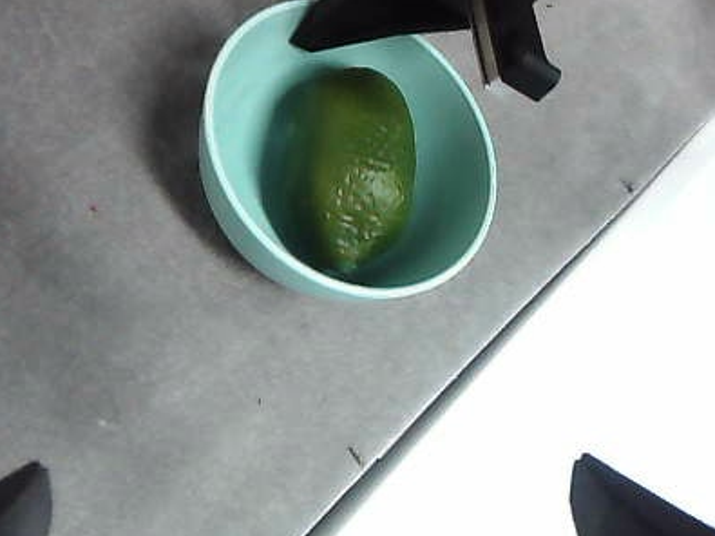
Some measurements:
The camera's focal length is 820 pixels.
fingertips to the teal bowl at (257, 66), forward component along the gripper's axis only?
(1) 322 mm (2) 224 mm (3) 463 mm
(2)
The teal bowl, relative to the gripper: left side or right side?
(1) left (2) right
(1)
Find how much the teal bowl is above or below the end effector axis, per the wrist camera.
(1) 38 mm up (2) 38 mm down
(1)
